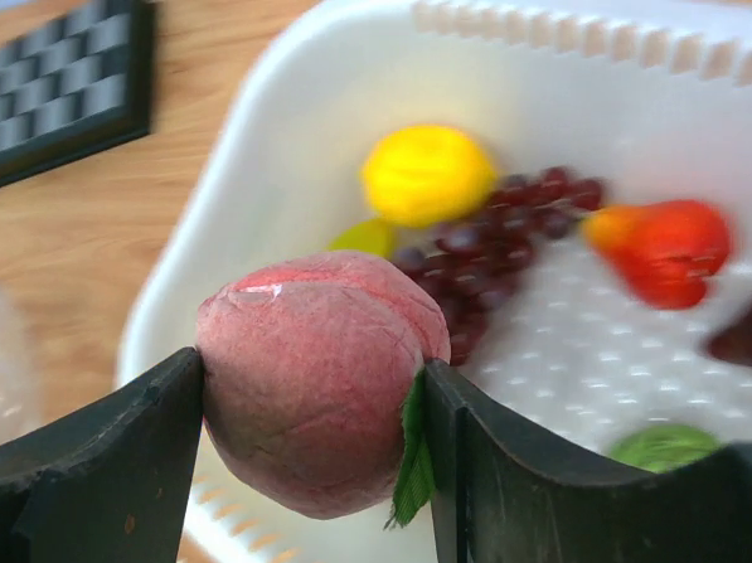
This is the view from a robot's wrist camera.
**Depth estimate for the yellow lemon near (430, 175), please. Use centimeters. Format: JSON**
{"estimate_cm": 33.5}

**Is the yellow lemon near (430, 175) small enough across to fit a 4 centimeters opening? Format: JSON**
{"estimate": false}

